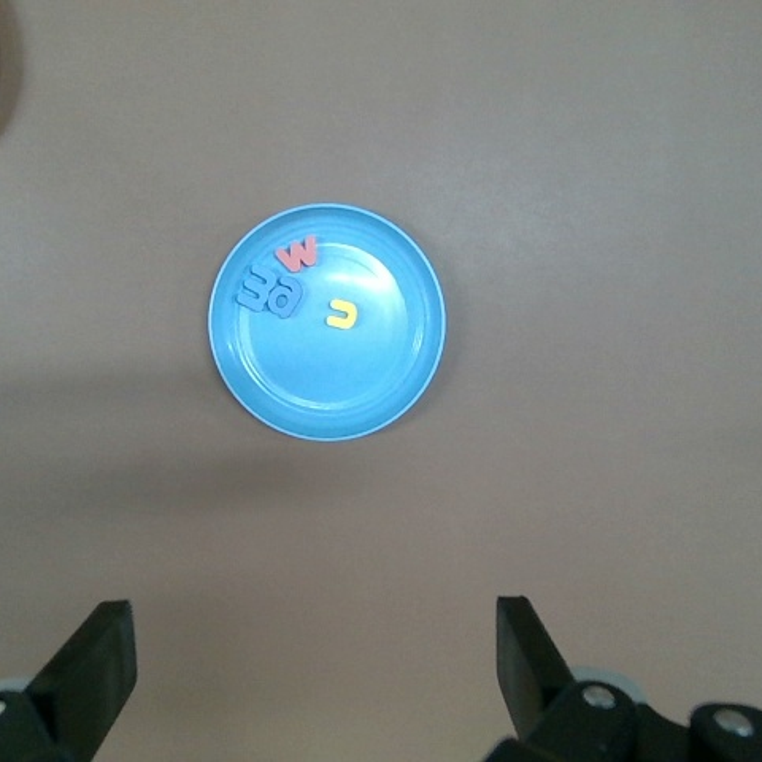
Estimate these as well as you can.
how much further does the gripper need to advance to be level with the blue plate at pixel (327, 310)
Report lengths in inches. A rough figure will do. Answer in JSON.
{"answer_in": 15}
